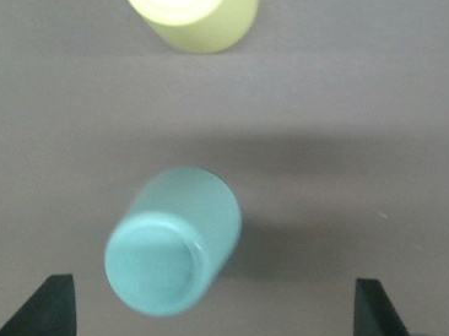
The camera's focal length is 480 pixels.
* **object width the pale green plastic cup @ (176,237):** 0.059 meters
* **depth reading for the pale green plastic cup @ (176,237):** 0.246 meters
